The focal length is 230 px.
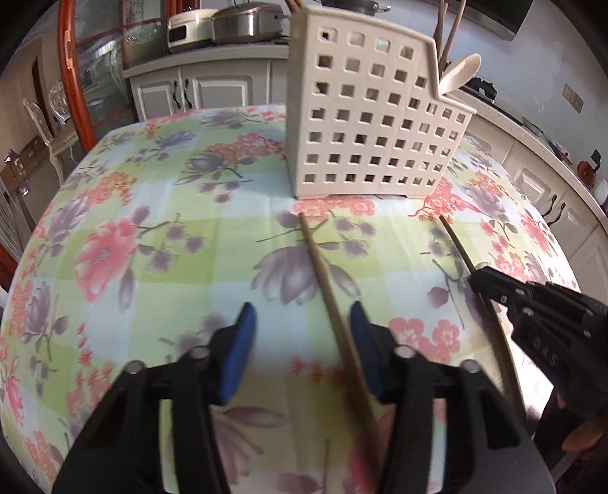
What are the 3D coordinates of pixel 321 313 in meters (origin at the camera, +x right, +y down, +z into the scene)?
(0.011, 0.038, 0.136)

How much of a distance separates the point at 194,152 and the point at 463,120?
27.7 cm

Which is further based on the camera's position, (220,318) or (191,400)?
(220,318)

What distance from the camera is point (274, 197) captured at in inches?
7.62

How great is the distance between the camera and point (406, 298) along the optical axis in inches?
5.75

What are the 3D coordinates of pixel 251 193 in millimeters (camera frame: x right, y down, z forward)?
(-44, -49, 195)

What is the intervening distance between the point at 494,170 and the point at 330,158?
0.386 meters

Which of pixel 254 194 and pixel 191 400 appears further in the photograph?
pixel 254 194

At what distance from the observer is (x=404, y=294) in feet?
0.486

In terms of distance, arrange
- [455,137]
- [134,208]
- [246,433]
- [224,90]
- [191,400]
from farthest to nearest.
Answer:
[224,90] → [134,208] → [455,137] → [246,433] → [191,400]

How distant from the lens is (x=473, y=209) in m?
0.220

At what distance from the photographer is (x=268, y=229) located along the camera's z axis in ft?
0.563

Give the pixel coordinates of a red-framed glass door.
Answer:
[76,76]

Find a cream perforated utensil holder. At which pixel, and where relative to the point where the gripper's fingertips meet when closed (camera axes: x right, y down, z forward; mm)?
[374, 121], offset (50, -124, 9)

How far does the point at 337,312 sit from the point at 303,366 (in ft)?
0.124

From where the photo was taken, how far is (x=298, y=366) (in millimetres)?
116

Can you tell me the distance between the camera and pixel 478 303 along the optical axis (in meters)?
0.146

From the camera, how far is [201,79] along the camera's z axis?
0.610 metres

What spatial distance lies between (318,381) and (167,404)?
87mm
